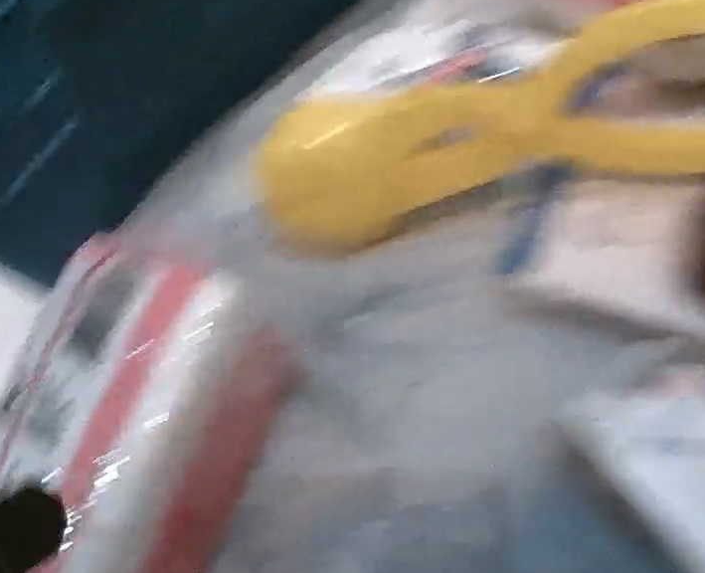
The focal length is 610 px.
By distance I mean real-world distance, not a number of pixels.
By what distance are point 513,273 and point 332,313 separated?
0.062 meters

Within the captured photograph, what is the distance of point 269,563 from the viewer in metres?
0.164

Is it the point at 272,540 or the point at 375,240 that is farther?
the point at 375,240

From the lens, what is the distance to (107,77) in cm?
19.6

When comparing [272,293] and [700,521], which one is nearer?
[700,521]

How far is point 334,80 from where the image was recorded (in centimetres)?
24.8

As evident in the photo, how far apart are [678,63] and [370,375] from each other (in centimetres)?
13.3

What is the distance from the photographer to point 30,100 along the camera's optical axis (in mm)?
171

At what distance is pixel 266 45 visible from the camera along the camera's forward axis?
263 mm

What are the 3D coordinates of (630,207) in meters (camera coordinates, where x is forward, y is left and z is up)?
(0.161, -0.077, 0.025)

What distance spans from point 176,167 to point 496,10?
0.521 feet

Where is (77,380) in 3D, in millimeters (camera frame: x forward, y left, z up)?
(154, 75, -22)

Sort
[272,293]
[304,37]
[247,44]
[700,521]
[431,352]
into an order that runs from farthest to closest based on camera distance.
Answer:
[304,37] → [247,44] → [272,293] → [431,352] → [700,521]

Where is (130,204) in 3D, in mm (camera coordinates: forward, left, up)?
(268, 101, 41)

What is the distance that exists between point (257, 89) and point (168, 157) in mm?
54

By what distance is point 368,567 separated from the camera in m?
0.153

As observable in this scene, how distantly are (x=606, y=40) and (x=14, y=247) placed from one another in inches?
8.61

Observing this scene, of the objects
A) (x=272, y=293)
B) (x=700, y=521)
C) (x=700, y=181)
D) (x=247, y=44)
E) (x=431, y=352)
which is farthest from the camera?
(x=247, y=44)

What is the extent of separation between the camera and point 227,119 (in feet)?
0.927

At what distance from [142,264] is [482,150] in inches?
3.80

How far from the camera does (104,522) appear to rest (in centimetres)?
13.0

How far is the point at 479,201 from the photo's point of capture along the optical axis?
0.647 feet
